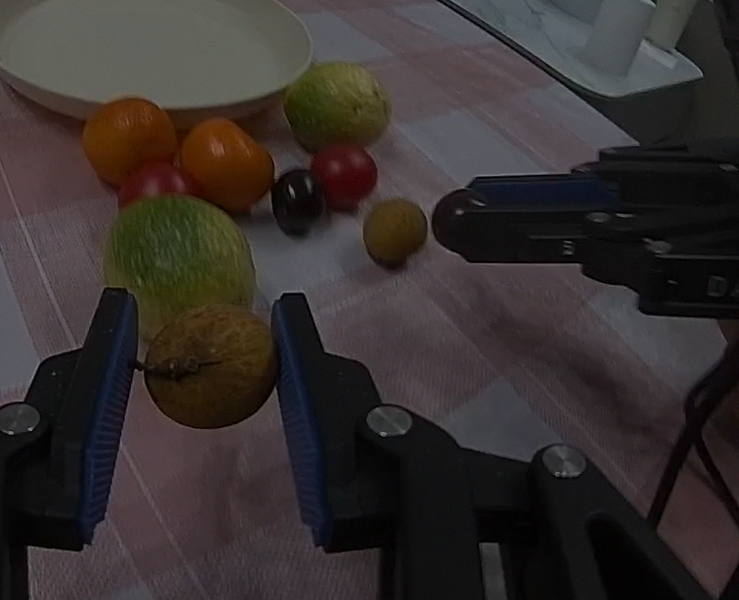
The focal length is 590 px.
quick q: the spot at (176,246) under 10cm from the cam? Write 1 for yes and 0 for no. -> 0
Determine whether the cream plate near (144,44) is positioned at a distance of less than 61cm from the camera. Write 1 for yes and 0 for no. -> 1
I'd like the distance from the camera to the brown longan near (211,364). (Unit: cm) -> 10.7cm
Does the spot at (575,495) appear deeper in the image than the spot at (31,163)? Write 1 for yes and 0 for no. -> 0
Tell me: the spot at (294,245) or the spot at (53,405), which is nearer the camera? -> the spot at (53,405)
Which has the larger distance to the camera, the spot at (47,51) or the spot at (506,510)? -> the spot at (47,51)
